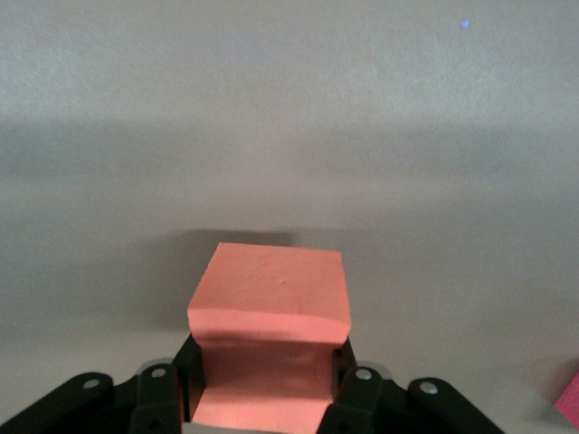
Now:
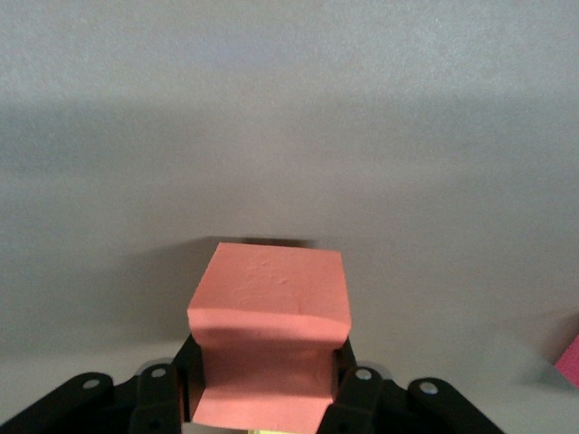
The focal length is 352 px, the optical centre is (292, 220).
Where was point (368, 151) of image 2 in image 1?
[401, 221]
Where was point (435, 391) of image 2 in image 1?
on the gripper
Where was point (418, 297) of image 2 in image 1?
[436, 339]
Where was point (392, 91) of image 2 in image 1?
[422, 176]
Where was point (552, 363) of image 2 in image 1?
[552, 403]
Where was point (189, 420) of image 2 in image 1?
on the gripper
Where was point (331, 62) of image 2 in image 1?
[375, 154]
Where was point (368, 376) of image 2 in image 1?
on the gripper
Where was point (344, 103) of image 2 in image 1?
[383, 184]
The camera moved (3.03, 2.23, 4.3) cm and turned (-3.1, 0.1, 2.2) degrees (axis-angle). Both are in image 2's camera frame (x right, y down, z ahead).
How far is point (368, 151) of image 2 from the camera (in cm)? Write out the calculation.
Same point in image 1: (401, 221)
Lens distortion: small
Without the rotation = (401, 221) rotated by (3.1, -0.1, -2.2) degrees = (400, 198)
Disparity in y = 198 - 151 = 47 px
Pixels from centre = 198 - 220 = -22 px
Depth = (focal length · move down - pixels from centre · move ahead) / disparity = (352 · 2.23 - (-22) · 4.3) / 47 = (784.96 - (-94.6)) / 47 = 879.56 / 47 = 18.7 cm
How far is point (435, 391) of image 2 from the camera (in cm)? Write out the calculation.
Same point in image 1: it moves with the camera, so can't triangulate
Depth by eye ≈ 10.4 cm
